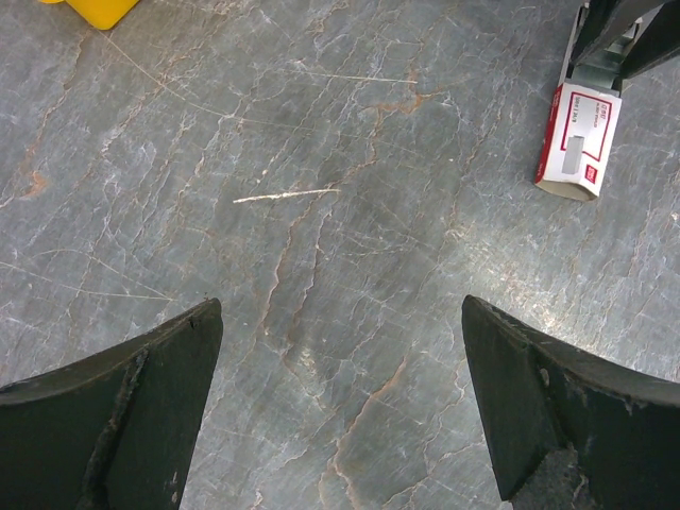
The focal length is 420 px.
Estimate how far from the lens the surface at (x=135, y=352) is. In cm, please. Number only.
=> 9.6
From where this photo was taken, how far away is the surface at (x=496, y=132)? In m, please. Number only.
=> 0.273
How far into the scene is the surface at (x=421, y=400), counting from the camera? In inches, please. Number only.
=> 10.3
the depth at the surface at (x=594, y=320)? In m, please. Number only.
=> 0.263
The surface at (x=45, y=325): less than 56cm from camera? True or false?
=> True.
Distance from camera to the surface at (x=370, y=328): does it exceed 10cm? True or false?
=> True.
